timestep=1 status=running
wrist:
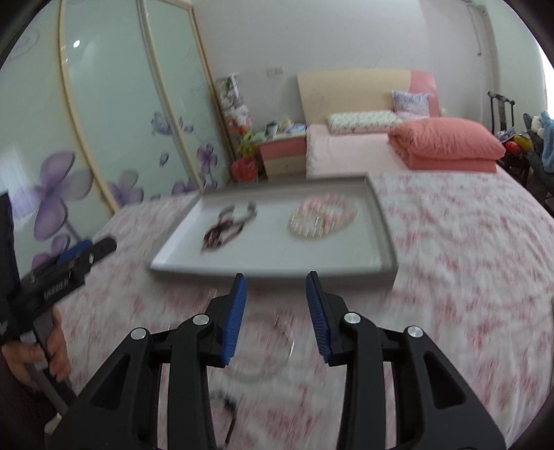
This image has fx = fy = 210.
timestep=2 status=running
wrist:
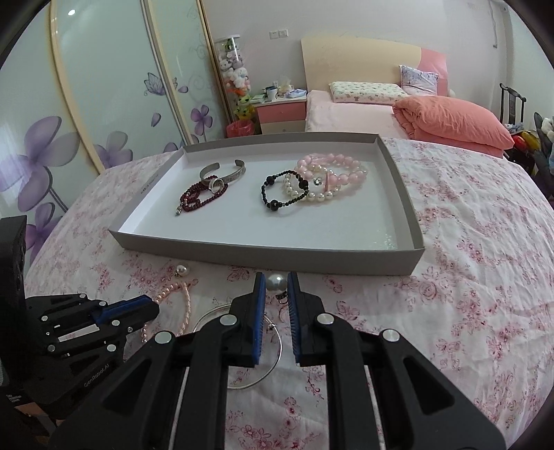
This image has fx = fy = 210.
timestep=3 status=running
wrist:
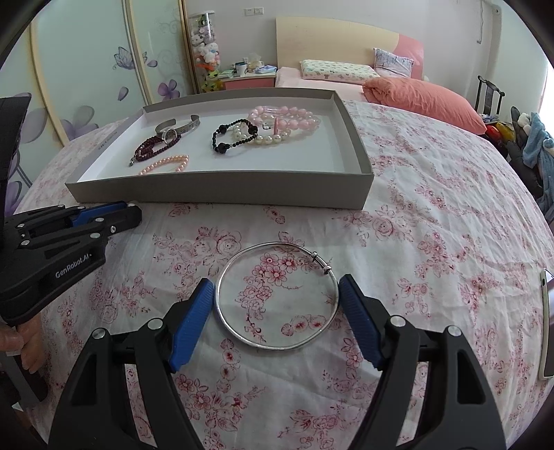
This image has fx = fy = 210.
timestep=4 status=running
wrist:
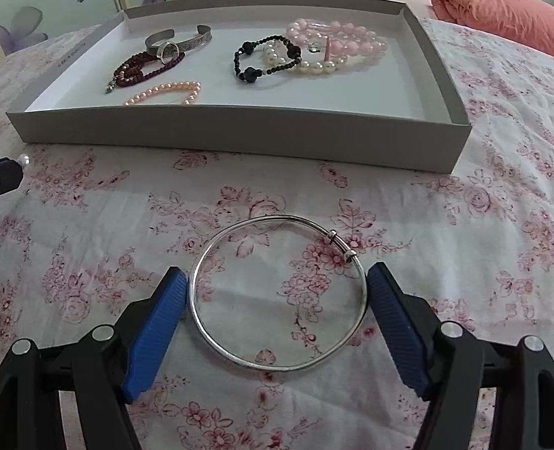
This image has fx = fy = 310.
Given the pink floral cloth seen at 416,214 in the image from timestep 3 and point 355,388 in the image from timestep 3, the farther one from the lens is the pink floral cloth seen at 416,214 in the image from timestep 3.
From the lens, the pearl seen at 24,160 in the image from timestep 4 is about 15.1 centimetres away.
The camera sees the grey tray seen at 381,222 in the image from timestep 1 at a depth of 25.0 centimetres.
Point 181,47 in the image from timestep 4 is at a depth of 23.2 centimetres.
